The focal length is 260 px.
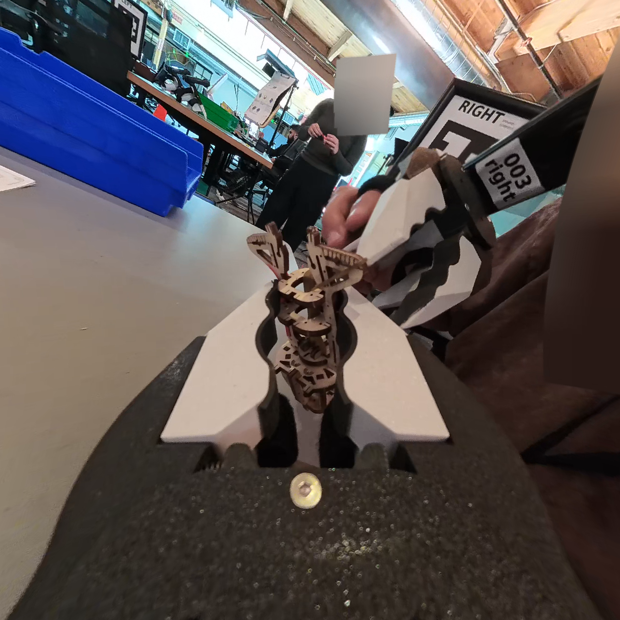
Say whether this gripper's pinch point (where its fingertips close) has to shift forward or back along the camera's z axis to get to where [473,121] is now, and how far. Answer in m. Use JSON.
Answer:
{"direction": "forward", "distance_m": 0.389}

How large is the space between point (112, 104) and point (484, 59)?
4461 millimetres

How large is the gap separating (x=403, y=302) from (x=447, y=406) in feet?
0.23

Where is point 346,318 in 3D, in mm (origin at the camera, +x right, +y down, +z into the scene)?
(15, 3, 105)

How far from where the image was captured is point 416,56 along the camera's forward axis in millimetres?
3379

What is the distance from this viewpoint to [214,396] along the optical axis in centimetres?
7.2

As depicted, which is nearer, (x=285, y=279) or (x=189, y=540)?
(x=189, y=540)

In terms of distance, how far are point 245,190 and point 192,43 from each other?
12.448 feet

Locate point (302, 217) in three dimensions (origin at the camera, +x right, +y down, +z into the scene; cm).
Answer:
(-5.5, -64.7, 181.3)

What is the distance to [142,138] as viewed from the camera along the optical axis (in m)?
0.33

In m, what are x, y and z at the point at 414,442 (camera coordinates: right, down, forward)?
(0.025, 0.032, 0.062)

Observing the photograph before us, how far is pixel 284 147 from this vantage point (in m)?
2.98

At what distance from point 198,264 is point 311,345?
0.872 feet

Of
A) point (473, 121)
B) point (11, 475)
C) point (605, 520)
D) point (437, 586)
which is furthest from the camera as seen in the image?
point (473, 121)

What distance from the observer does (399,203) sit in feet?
0.42

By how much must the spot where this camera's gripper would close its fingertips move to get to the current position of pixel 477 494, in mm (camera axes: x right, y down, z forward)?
(34, 52, -100)

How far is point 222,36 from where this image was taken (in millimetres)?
4763

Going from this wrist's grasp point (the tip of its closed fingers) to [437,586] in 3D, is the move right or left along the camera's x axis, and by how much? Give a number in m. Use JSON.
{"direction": "right", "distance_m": 0.019}

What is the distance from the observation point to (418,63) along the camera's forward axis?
343.6 centimetres

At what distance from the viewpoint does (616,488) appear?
0.644ft

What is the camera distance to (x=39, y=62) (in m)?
0.41

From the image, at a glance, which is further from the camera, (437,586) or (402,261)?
(402,261)

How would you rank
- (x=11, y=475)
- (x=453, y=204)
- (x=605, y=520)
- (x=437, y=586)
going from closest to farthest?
1. (x=437, y=586)
2. (x=11, y=475)
3. (x=453, y=204)
4. (x=605, y=520)

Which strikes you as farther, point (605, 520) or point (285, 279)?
point (605, 520)

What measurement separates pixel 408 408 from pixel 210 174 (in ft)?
9.20

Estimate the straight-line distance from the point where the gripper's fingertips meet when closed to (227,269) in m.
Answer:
0.26

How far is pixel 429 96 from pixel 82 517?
5.05 metres
